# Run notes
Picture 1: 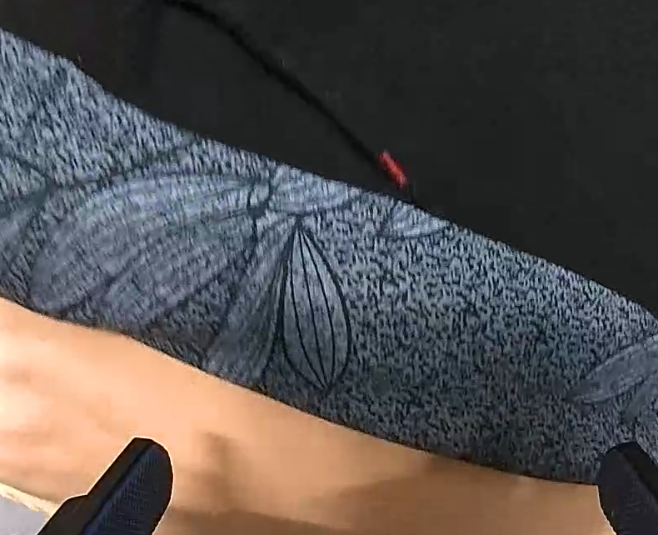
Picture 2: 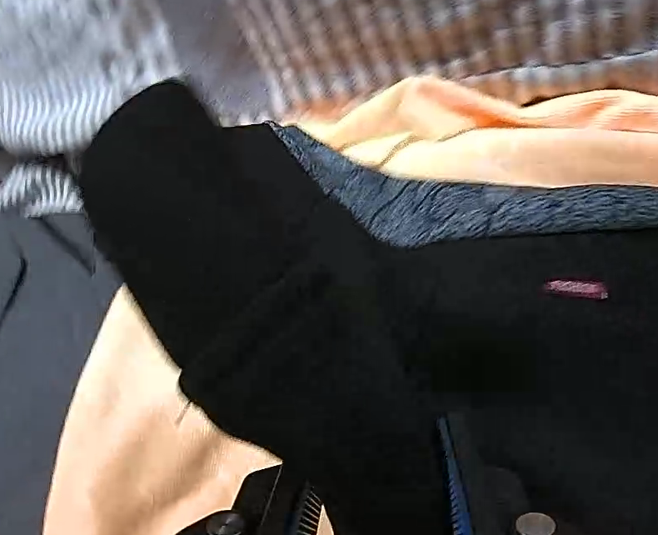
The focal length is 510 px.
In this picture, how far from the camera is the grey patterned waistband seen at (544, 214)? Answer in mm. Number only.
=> 199
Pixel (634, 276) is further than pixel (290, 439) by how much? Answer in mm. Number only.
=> 73
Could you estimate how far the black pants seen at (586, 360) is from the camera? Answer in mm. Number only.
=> 162
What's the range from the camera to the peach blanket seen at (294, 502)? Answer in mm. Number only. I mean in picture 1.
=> 149
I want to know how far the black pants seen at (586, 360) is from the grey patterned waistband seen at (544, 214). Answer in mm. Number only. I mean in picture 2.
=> 67
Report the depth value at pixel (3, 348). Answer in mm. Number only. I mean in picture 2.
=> 288
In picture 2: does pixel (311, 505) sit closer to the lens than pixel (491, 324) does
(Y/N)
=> Y.
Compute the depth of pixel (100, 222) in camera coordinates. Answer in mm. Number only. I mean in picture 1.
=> 116
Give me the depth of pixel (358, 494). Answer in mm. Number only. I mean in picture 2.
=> 101
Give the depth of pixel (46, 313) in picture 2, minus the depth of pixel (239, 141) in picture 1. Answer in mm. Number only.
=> 172
